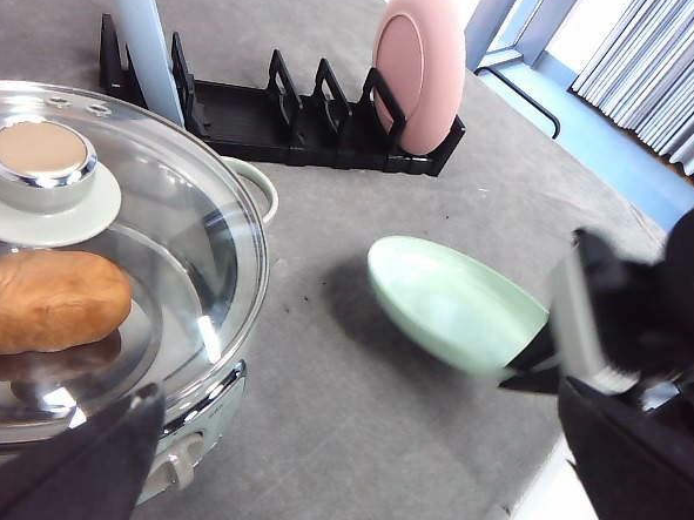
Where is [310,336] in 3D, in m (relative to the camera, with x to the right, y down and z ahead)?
(-0.033, 0.069, 0.483)

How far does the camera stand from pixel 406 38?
2.026ft

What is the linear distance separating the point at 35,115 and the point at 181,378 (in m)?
0.199

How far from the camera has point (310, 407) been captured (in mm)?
437

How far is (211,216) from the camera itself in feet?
1.219

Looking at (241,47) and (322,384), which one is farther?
(241,47)

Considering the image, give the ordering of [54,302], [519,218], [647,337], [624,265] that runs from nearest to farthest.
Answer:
[647,337], [624,265], [54,302], [519,218]

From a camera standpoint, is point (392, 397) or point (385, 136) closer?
point (392, 397)

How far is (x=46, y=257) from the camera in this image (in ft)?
1.071

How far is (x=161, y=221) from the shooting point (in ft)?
1.346

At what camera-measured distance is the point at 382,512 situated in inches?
15.79

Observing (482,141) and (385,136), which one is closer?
(385,136)

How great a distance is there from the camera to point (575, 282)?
0.296 m

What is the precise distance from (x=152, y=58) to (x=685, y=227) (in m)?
0.410

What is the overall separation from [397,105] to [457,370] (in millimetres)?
330

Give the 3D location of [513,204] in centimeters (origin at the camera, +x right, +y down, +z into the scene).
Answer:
(23.8, -7.9, 75.4)

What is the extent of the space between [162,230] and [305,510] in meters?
0.232

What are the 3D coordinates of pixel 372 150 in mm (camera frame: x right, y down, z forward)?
(33, -139, 679)

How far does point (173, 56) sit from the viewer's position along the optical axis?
57.3 centimetres

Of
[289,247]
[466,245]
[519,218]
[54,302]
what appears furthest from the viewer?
[519,218]

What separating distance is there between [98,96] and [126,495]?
1.094ft

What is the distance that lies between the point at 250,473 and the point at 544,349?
0.225 meters

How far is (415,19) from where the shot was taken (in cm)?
59.4
